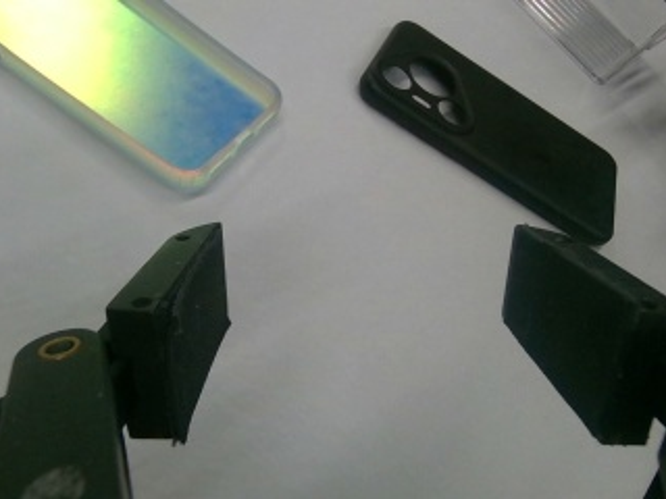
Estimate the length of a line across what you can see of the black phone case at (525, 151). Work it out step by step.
Physical size ≈ 16.0 cm
Opposite edges: (379, 55), (613, 210)
Apparent size = √((613 - 379)² + (210 - 55)²) = 281 px
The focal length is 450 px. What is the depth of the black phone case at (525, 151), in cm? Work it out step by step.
Distance = focal length · physical size / apparent size = 450 · 16.0 / 281 = 25.6 cm
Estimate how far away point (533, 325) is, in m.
0.10
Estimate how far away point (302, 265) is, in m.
0.18
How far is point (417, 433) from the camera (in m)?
0.17
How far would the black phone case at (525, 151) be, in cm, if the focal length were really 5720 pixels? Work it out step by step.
Distance = focal length · physical size / apparent size = 5720 · 16.0 / 281 = 325.7 cm
